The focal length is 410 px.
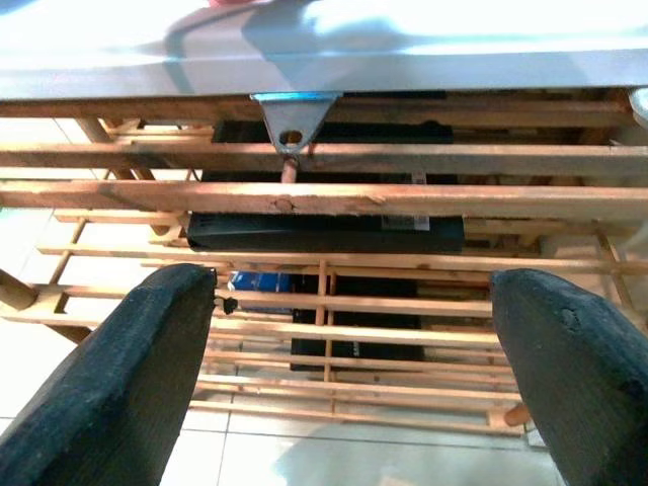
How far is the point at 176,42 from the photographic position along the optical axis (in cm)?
20.4

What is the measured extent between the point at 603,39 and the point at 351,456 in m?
0.70

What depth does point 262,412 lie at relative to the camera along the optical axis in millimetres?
742

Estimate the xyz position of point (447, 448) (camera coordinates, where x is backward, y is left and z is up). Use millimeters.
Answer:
(-696, -209, -361)

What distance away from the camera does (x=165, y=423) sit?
0.07m

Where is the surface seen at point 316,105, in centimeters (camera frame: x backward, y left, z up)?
(-20.8, 0.4, 6.7)

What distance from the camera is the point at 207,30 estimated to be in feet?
0.66

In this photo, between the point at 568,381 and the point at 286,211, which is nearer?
the point at 568,381

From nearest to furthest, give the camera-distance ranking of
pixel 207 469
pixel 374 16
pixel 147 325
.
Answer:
pixel 147 325
pixel 374 16
pixel 207 469

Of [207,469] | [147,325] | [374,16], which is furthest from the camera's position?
[207,469]

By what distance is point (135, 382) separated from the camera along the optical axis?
60 millimetres

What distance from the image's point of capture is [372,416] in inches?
28.33

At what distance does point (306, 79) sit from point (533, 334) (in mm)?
174

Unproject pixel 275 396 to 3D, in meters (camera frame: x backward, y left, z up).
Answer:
(-0.756, 0.091, -0.295)

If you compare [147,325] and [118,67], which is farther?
[118,67]

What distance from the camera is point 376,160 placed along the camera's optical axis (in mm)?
205

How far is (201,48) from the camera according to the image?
205mm

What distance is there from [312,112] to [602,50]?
0.479ft

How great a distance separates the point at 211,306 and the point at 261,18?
0.16m

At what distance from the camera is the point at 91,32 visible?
20.6 cm

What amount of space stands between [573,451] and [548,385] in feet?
0.04

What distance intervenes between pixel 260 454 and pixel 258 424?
1.88 inches

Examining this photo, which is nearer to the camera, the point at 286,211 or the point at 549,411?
the point at 549,411
